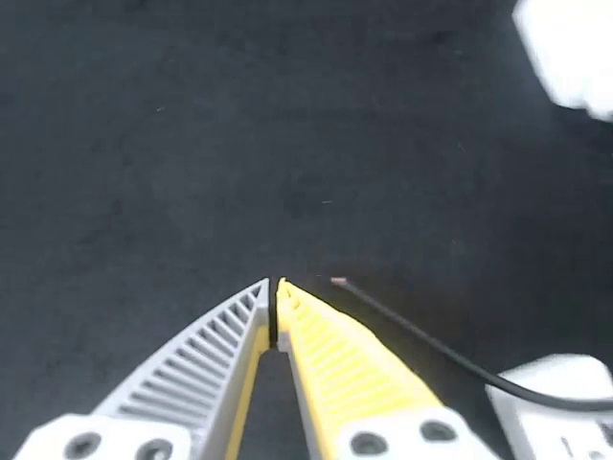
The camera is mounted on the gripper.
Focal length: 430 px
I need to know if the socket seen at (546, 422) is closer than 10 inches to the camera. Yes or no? yes
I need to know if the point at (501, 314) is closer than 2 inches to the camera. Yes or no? no
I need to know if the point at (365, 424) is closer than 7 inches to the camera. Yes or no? yes
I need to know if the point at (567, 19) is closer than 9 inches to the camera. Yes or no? yes
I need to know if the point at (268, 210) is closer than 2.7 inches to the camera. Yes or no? no
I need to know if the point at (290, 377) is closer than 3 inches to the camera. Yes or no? no
